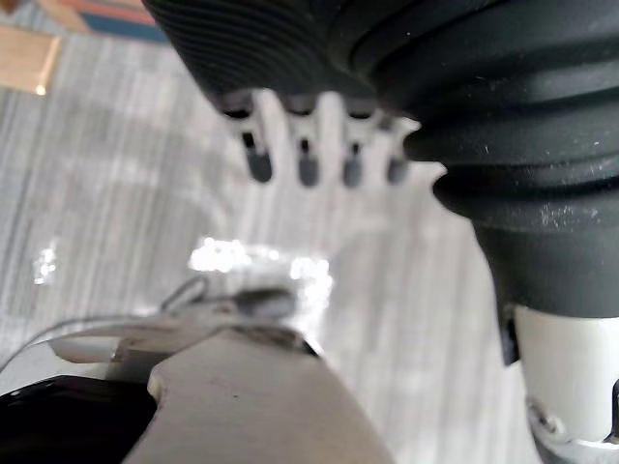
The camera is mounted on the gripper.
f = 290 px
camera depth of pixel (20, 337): 48.6 cm.
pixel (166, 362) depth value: 12.0 cm.
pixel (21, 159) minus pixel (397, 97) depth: 43.7 cm.
